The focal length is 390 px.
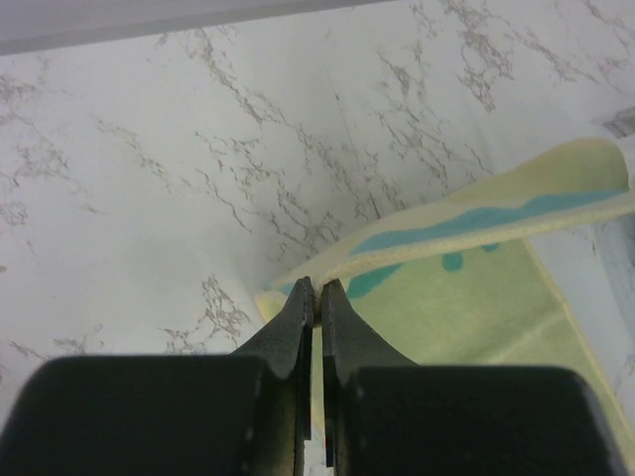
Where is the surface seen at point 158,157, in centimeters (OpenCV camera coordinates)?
(-13.6, -6.8, 31.8)

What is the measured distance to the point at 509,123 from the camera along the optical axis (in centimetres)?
38.9

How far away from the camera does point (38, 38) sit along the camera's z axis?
1.043ft

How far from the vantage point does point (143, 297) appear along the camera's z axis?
297mm

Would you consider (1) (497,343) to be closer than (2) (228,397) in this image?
No

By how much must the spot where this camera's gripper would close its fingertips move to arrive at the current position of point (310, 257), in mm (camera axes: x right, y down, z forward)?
(-9, -4, 177)

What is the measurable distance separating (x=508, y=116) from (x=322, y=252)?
239 mm

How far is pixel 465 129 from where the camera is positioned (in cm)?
37.8

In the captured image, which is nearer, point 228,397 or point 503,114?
point 228,397

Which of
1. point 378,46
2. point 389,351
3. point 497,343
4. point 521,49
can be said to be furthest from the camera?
point 521,49

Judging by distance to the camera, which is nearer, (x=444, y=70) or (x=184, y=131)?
(x=184, y=131)

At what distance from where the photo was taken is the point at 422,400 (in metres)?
0.031

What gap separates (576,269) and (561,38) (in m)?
0.256

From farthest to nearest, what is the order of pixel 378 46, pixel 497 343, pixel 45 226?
pixel 378 46 > pixel 497 343 > pixel 45 226

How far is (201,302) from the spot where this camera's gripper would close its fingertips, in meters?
0.183

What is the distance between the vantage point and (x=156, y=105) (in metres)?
0.326

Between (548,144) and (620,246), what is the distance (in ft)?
0.411

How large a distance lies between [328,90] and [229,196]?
136 mm

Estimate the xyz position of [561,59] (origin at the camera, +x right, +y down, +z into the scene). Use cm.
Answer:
(25.8, -19.6, 41.7)

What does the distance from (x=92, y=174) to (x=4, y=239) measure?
7.8 centimetres

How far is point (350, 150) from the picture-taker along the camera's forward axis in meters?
0.351

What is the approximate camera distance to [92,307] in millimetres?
289

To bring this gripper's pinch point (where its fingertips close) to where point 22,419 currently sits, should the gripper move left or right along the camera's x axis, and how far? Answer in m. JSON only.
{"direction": "left", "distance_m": 0.022}

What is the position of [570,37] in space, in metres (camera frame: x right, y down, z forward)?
(0.273, -0.224, 0.425)

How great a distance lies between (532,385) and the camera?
32mm

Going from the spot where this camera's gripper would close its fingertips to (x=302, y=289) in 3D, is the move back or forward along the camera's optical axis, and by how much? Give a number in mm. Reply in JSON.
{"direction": "back", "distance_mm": 21}

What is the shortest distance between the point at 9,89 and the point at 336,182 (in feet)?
0.898
